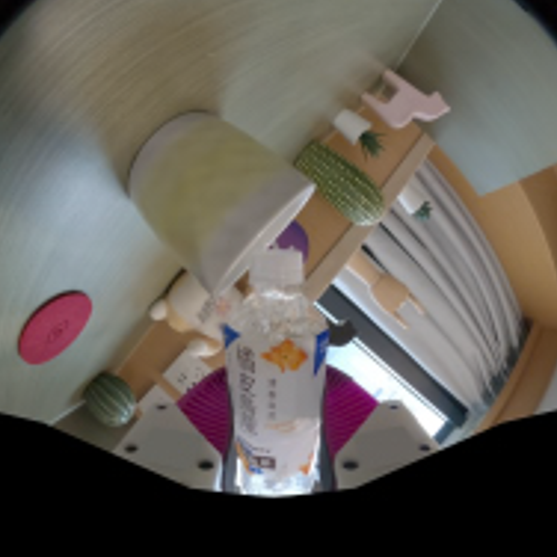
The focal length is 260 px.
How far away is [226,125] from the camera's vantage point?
0.126 m

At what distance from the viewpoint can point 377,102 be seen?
1.315 feet

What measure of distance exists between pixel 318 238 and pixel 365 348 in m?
0.751

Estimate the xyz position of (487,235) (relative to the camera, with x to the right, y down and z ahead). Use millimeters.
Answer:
(966, -178, 884)

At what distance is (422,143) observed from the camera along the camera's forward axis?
0.519m

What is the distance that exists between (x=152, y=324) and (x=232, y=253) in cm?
41.0

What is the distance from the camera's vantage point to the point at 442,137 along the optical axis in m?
0.486

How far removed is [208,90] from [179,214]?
79 millimetres

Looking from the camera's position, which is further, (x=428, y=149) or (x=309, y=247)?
(x=428, y=149)

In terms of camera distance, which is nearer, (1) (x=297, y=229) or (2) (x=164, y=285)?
(2) (x=164, y=285)

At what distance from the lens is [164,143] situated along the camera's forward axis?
113 mm

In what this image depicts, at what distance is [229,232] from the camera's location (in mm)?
111

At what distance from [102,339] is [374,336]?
1009 mm

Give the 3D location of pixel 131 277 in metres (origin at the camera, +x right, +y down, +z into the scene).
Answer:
(-0.145, 0.000, 0.229)

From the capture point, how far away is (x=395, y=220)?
2.574 feet

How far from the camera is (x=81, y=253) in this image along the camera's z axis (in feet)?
0.426

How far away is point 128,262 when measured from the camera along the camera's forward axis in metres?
0.201

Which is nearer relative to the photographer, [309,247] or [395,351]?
[309,247]

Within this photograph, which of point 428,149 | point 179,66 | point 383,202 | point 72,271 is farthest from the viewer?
point 428,149

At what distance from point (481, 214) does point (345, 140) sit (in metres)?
0.812

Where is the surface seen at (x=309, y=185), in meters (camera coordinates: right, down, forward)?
(0.016, -0.048, 0.127)

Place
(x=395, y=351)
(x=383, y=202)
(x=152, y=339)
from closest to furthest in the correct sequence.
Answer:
1. (x=383, y=202)
2. (x=152, y=339)
3. (x=395, y=351)

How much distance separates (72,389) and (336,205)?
53.4 cm
